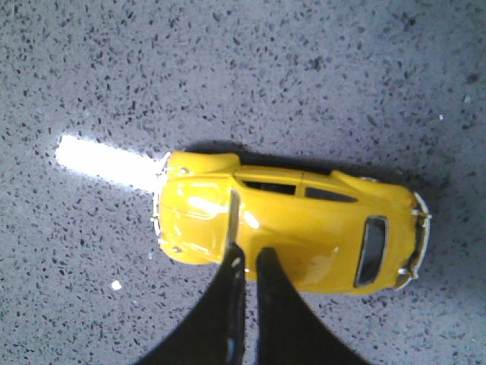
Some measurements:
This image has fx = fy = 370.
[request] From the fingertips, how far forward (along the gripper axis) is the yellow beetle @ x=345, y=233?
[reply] 15 mm
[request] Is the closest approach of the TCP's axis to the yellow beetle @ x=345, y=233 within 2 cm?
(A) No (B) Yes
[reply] (A)
